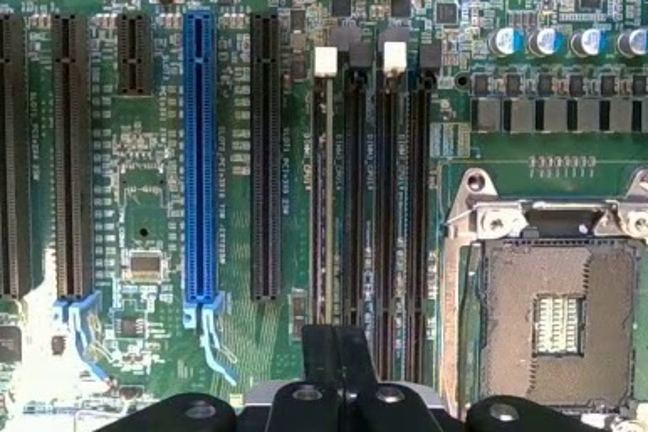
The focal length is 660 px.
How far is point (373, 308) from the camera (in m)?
0.21
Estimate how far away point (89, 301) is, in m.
0.21
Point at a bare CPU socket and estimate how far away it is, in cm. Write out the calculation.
Position in the image: (553, 308)
Edge pixels: (483, 320), (631, 325)
Apparent size = sqrt((631 - 483)**2 + (325 - 320)**2) = 148 px
True size ~ 4.9 cm
Distance = focal length * true size / apparent size = 660 * 4.9 / 148 = 21.9 cm
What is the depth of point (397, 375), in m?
0.21
